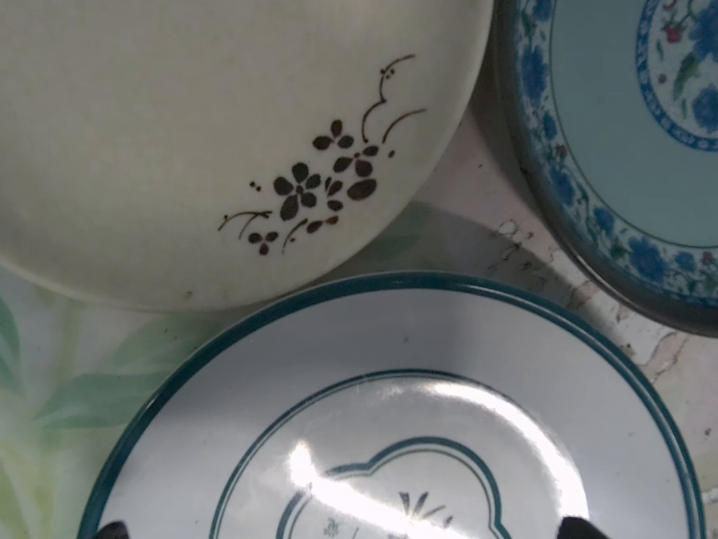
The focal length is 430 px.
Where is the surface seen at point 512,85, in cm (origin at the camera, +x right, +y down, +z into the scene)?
(3.9, -4.4, 11.4)

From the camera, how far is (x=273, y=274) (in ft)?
0.369

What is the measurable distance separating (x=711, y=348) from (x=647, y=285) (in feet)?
0.134

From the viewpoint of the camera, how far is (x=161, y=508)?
0.123m

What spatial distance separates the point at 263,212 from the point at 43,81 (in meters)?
0.060

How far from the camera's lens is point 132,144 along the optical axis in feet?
0.360

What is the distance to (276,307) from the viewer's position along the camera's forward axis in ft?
0.382

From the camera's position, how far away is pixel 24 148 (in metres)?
0.104

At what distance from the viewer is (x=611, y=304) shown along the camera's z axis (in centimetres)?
14.0

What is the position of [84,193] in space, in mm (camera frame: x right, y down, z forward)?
(-70, -18, 107)

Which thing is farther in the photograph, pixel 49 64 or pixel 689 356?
pixel 689 356

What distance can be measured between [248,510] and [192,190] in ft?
0.294

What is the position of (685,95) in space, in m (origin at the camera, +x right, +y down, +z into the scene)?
(0.096, -0.048, 0.133)

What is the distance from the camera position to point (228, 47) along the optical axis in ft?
0.371

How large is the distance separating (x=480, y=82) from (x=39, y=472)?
0.166 m

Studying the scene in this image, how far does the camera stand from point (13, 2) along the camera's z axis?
10.0cm

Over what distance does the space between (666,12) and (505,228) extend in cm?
7.2

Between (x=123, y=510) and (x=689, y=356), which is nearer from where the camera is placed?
(x=123, y=510)

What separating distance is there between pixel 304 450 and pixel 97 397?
6.2cm

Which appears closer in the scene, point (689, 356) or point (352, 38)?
point (352, 38)

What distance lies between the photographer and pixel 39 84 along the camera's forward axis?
0.104 metres
